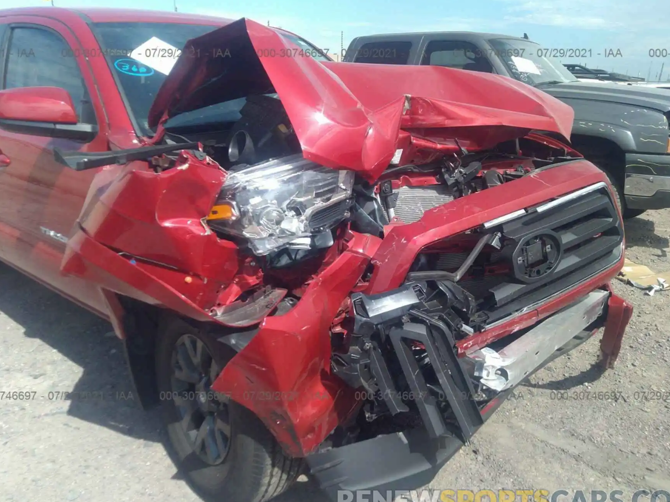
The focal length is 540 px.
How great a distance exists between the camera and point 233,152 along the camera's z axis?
2.32 m

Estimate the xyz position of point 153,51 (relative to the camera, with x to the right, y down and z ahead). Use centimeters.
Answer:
(-97, -107, 293)

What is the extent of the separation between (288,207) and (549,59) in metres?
5.56

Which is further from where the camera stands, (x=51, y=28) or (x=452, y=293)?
(x=51, y=28)

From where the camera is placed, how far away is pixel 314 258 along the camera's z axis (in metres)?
2.16

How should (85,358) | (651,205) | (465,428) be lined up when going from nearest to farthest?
(465,428) → (85,358) → (651,205)

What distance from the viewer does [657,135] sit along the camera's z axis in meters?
4.76

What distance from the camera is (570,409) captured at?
293cm

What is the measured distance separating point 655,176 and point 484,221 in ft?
11.4

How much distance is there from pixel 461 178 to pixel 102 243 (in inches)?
65.5

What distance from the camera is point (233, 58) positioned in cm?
224

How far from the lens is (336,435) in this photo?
2147 mm

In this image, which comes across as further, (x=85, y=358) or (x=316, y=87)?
(x=85, y=358)

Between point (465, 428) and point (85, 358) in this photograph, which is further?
point (85, 358)

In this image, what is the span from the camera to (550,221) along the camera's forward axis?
2386 millimetres

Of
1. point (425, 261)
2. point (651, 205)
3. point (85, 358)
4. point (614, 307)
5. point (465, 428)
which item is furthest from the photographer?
point (651, 205)

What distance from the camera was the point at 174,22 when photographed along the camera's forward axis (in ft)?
10.7

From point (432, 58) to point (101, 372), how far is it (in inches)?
188

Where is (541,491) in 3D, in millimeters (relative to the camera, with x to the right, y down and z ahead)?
(919, 1072, 2383)

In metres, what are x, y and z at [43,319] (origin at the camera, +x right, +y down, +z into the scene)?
(-2.17, 0.51, 4.07)

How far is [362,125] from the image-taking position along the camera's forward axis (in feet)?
6.81

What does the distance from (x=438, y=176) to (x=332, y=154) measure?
956mm

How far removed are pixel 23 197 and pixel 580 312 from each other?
10.3 feet
